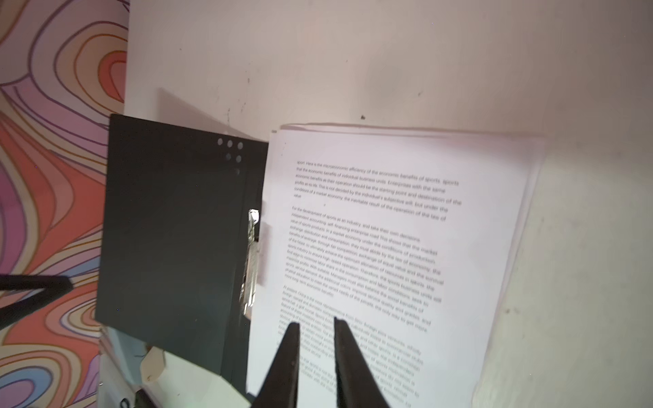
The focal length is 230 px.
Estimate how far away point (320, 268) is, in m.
0.235
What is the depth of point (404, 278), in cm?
19.3
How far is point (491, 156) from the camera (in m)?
0.160
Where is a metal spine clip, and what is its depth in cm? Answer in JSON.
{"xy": [248, 289], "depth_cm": 29.2}
